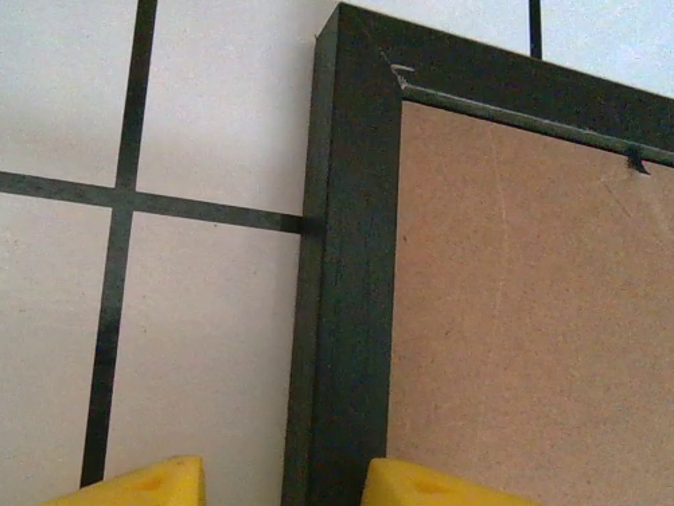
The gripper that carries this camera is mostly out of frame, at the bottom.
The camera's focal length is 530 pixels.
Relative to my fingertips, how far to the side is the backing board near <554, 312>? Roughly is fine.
Lining my fingers up with the backing board near <554, 312> takes a sideways move of 6 cm right.
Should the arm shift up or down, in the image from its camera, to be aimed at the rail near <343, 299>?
To be aimed dead at the rail near <343, 299>, I should move in my camera view up.
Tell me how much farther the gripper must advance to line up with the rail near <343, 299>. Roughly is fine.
Moving straight along its axis, the tool tip reaches the level of the rail near <343, 299> after 2 cm.
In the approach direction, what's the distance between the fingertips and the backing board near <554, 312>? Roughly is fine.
In the gripper's forward direction, the gap from the tips to the backing board near <554, 312> measures 4 cm.
